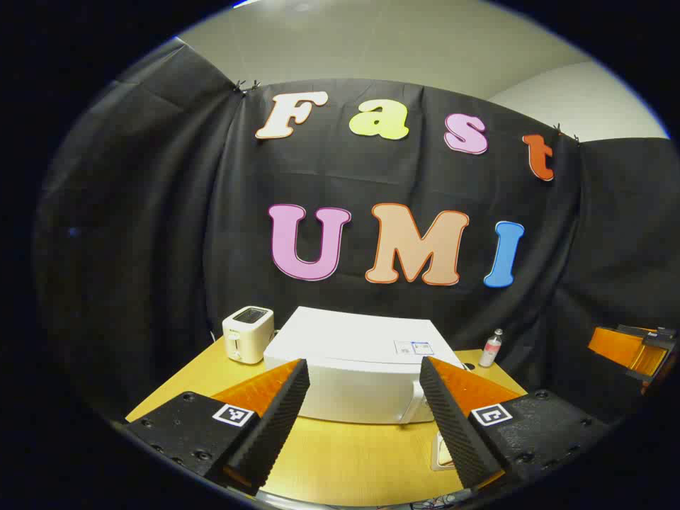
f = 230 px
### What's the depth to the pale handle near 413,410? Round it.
Around 13 inches

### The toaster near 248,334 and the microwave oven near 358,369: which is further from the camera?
The toaster

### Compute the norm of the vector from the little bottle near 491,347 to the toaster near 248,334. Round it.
Around 32 inches

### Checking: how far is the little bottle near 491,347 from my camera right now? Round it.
Around 23 inches

